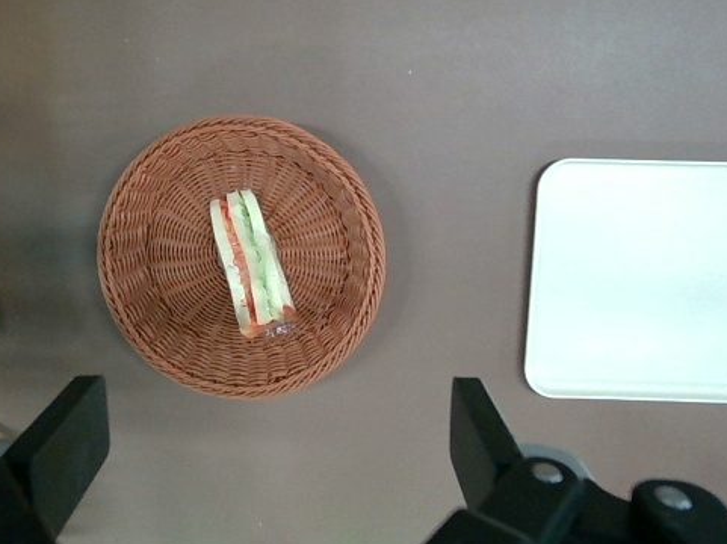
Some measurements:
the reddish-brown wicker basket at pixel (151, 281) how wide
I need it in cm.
Roughly 29.1cm
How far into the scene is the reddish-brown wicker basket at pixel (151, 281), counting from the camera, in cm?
Roughly 64.0cm
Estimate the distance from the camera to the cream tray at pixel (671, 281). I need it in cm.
Roughly 62.8cm
